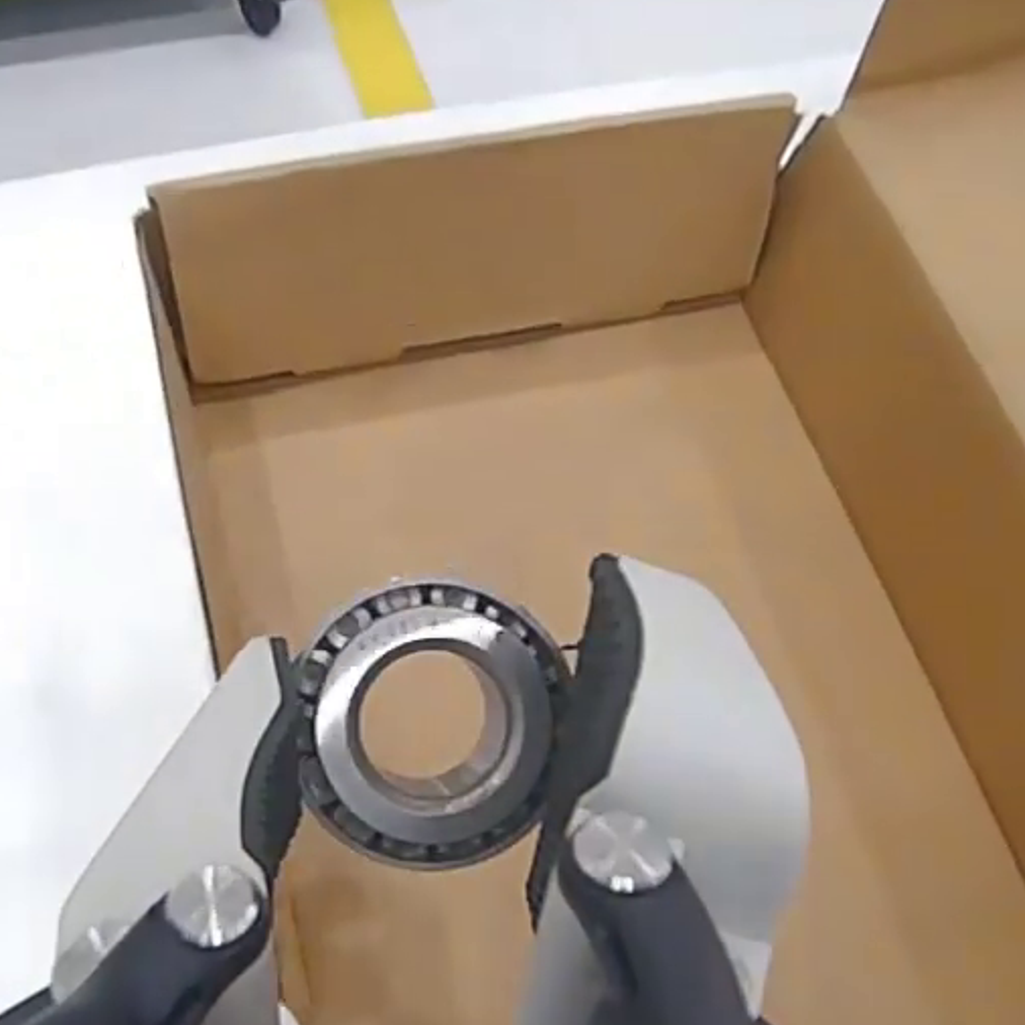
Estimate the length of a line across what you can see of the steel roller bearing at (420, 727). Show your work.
True span ≈ 3.7 cm
Endpoints: (393, 861), (452, 579)
Apparent span = √((452 − 393)² + (861 − 579)²) = 288 px
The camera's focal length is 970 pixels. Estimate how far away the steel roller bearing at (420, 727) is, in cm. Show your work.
Depth = focal length × true span / apparent span = 970 × 3.7 / 288 = 12.5 cm
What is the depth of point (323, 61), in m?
1.282
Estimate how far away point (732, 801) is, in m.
0.092
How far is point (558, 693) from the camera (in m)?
0.122
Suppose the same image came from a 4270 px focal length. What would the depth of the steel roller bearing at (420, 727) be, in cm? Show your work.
Depth = focal length × true span / apparent span = 4270 × 3.7 / 288 = 54.9 cm
